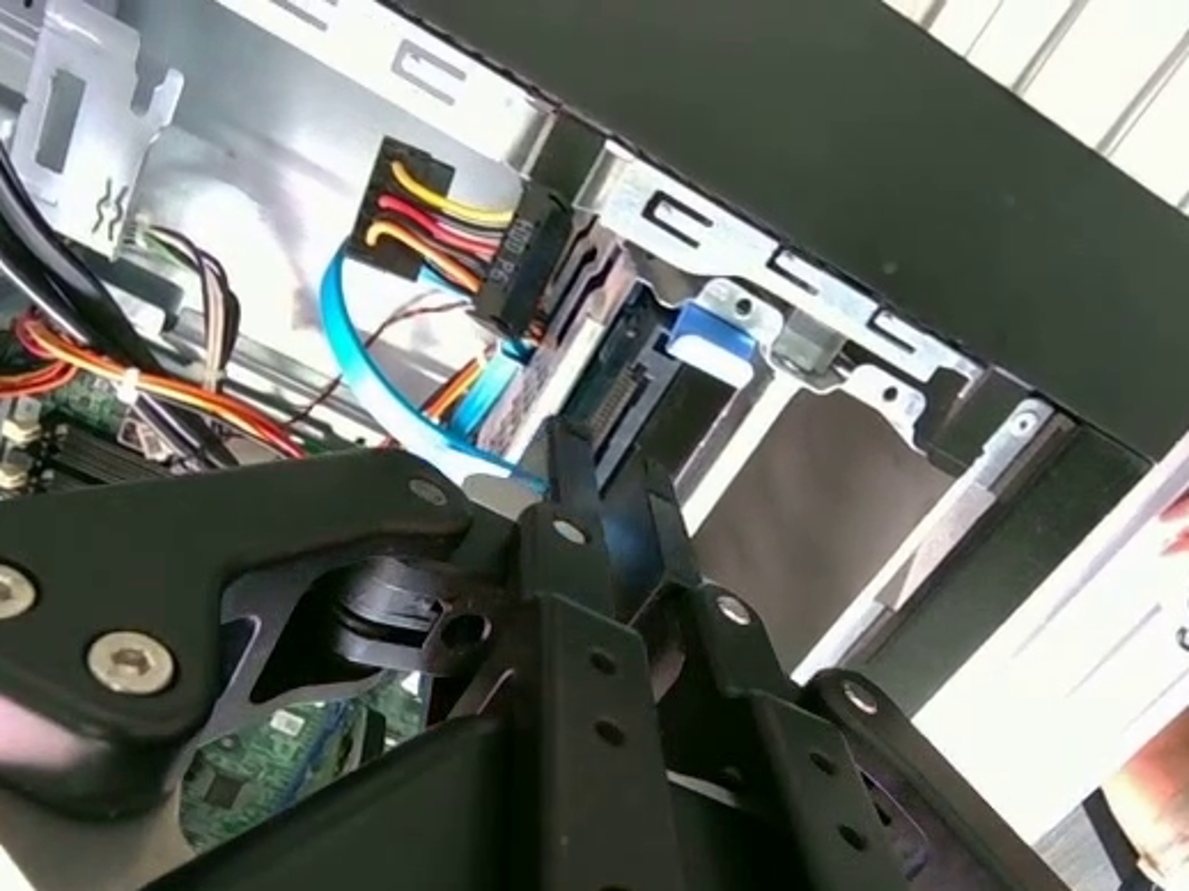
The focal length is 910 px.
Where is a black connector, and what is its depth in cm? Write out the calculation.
Pixel: (540, 230)
Edges: (497, 326), (554, 196)
Size in pixels = sqrt((554 - 497)^2 + (326 - 196)^2) = 142 px
Physical size: about 2.3 cm
Depth = focal length * physical size / size in pixels = 910 * 2.3 / 142 = 14.7 cm
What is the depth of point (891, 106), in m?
0.141
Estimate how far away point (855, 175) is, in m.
0.146
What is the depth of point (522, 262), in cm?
14.5
